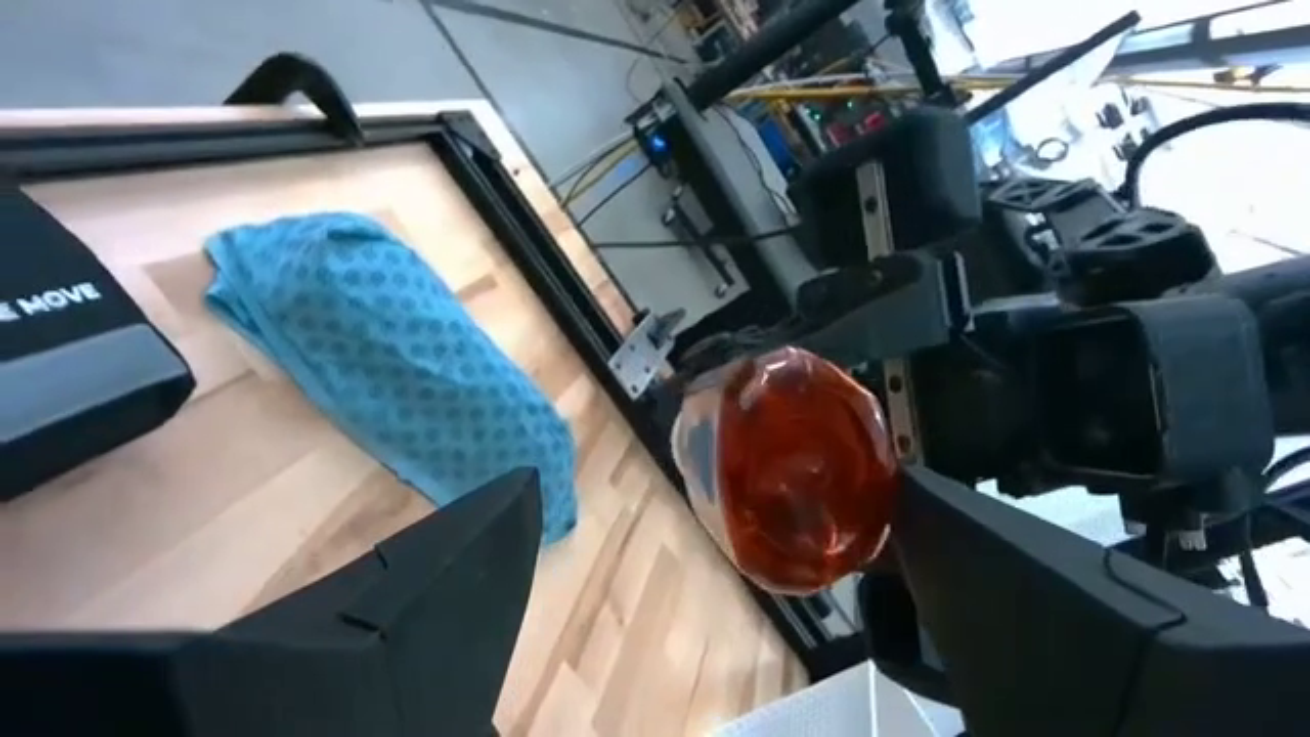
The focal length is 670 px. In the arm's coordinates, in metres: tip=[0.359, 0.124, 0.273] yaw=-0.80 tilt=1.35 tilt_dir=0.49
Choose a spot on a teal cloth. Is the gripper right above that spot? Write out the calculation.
Teal cloth: at (391, 349)
Where the gripper would land: (722, 490)
Gap right in the picture ≈ 0.017 m, ignoring height (the point only appears left of the landing spot because of the viewpoint)
Gap up in the picture ≈ 0.243 m
Picture right, in the arm's axes = (cos(yaw), sin(yaw)) = (cos(-0.80), sin(-0.80)) = (0.697, -0.717)
Picture up, in the arm's axes = (-sin(yaw), cos(yaw)) = (0.717, 0.697)
Move = gap right × picture right + gap up × picture up = 0.017 × (0.697, -0.717) + 0.243 × (0.717, 0.697) = (0.186, 0.157) m
Goal = tip + move = (0.359, 0.124) + (0.186, 0.157) = (0.545, 0.281) m
Length of the move = √(0.186² + 0.157²) = 0.243 m
Lined up (within 0.02 m)? 0.243 ≥ 0.02, so no
